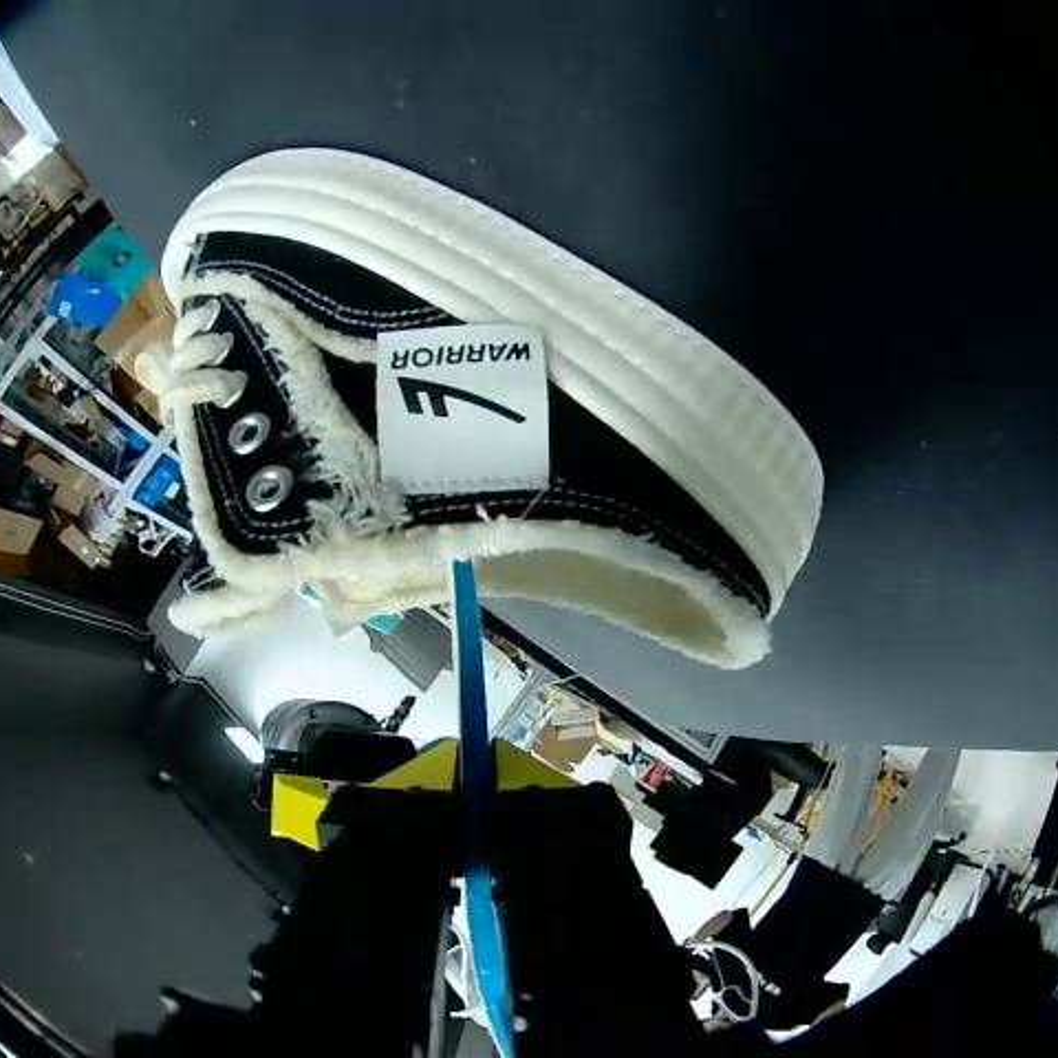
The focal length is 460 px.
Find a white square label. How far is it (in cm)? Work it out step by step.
Pixel: (461, 391)
Edge pixels: (377, 411), (547, 406)
Size in the image = sqrt((547 - 377)**2 + (411 - 406)**2) = 170 px
Real size ~ 3.4 cm
Distance from the camera = focal length * real size / size in the image = 460 * 3.4 / 170 = 9.2 cm
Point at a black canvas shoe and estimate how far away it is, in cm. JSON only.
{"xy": [666, 527], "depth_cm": 8.8}
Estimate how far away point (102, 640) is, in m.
2.822
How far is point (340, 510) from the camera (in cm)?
8.8
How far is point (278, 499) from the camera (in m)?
0.091
